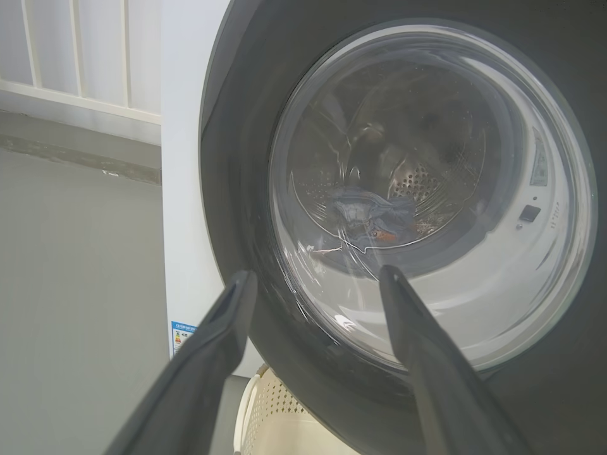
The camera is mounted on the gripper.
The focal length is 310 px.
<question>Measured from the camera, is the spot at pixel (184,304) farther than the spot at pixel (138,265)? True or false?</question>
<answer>False</answer>
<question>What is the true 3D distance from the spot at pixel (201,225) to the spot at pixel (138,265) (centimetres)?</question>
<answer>49.9</answer>
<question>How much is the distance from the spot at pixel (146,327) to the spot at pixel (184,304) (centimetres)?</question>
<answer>22.6</answer>
